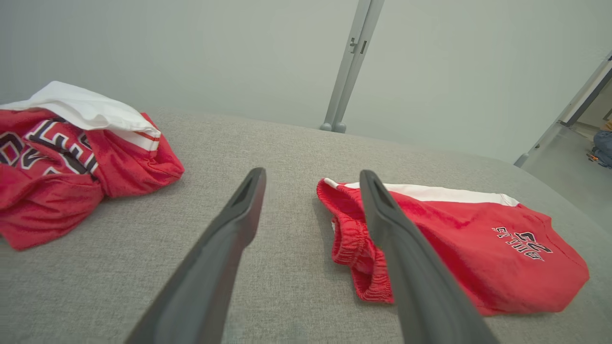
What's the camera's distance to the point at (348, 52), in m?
0.631

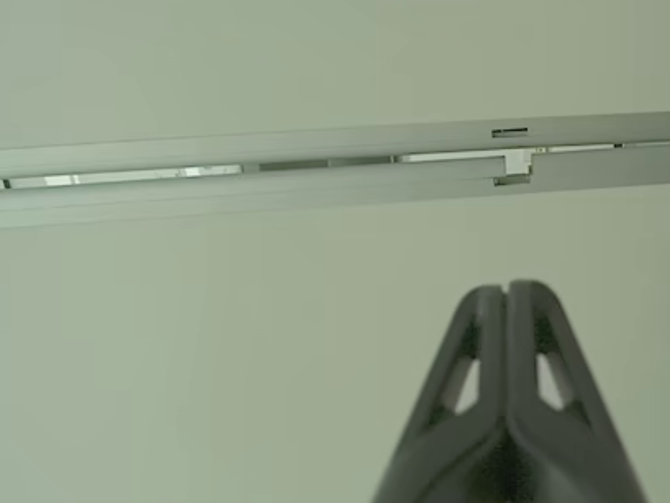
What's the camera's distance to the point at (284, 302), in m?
0.631

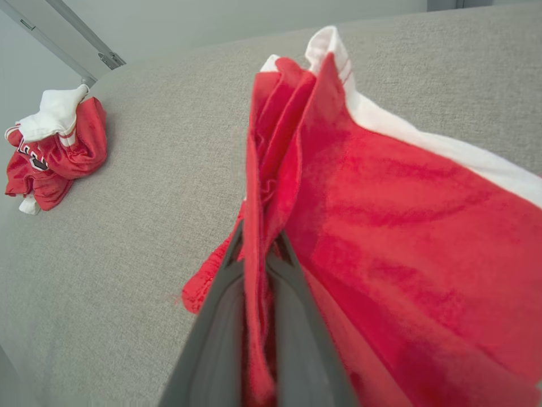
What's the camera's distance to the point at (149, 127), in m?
0.323

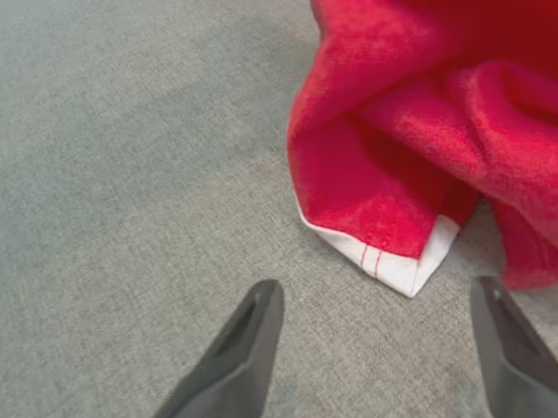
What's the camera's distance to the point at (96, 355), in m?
0.165

